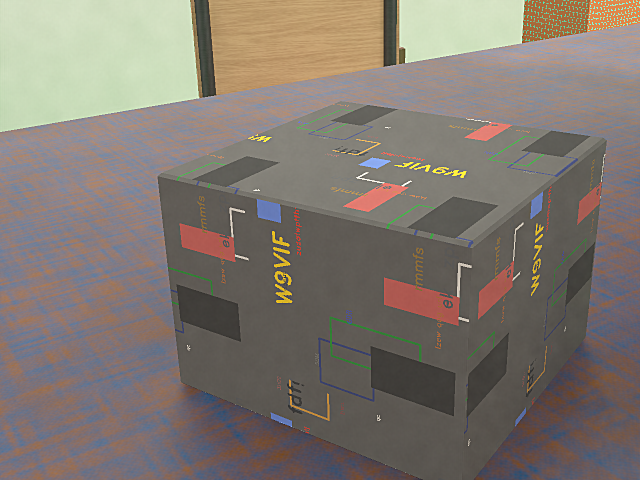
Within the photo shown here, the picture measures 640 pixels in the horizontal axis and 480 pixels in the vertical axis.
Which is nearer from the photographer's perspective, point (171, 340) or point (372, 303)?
point (372, 303)

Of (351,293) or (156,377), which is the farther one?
(156,377)

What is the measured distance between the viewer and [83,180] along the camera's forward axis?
1.294 feet

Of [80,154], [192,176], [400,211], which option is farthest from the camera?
[80,154]

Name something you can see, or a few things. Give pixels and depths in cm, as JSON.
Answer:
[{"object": "box", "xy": [385, 277], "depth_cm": 17.8}]

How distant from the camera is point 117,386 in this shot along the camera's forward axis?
0.765 feet

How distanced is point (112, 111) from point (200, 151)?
320.4 centimetres

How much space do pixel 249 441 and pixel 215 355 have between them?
0.081 ft

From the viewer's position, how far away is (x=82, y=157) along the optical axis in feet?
1.401

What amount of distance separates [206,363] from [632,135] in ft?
0.969

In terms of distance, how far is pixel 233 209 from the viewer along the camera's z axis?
19.7 centimetres

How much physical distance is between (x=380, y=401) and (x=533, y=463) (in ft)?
0.131

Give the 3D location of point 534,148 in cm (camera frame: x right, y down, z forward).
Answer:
(5.5, -2.3, 21.7)

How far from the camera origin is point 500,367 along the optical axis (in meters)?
0.191

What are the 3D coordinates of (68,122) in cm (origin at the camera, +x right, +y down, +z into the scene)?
(-14.6, -6.8, 49.0)

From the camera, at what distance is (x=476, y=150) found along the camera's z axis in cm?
21.7

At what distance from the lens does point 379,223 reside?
0.175 metres

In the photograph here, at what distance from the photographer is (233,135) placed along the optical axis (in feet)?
1.492
